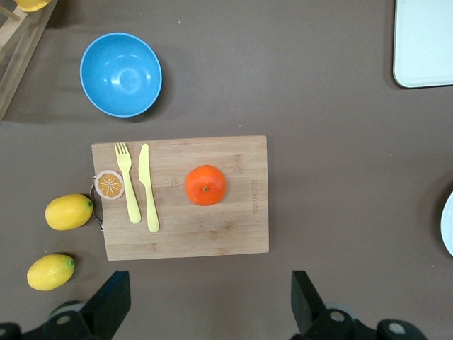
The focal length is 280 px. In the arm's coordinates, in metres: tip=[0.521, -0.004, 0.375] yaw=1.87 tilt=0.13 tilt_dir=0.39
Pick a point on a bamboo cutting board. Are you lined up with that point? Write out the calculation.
Bamboo cutting board: pixel (230, 227)
Where the gripper would land: (220, 164)
Gap right in the picture: about 0.015 m
Gap up in the picture: about -0.126 m
Picture right, in the arm's axes = (cos(yaw), sin(yaw)) = (cos(1.87), sin(1.87)) = (-0.295, 0.956)
Picture up, in the arm's axes = (-sin(yaw), cos(yaw)) = (-0.956, -0.295)
Move = gap right * picture right + gap up * picture up = 0.015 * (-0.295, 0.956) + (-0.126) * (-0.956, -0.295) = (0.116, 0.052) m
Target = tip + move = (0.521, -0.004) + (0.116, 0.052) = (0.637, 0.048) m
Distance to move = sqrt(0.116^2 + 0.052^2) = 0.127 m
Lined up (within 0.02 m)? 0.127 >= 0.02, so no
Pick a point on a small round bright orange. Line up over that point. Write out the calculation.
Small round bright orange: pixel (205, 182)
Where the gripper would land: (220, 164)
Gap right in the picture: about -0.027 m
Gap up in the picture: about -0.020 m
Picture right, in the arm's axes = (cos(yaw), sin(yaw)) = (cos(1.87), sin(1.87)) = (-0.295, 0.956)
Picture up, in the arm's axes = (-sin(yaw), cos(yaw)) = (-0.956, -0.295)
Move = gap right * picture right + gap up * picture up = -0.027 * (-0.295, 0.956) + (-0.020) * (-0.956, -0.295) = (0.027, -0.020) m
Target = tip + move = (0.521, -0.004) + (0.027, -0.020) = (0.548, -0.024) m
Distance to move = sqrt(0.027^2 + (-0.020)^2) = 0.034 m
Lined up before moving (within 0.02 m)? 0.034 >= 0.02, so no
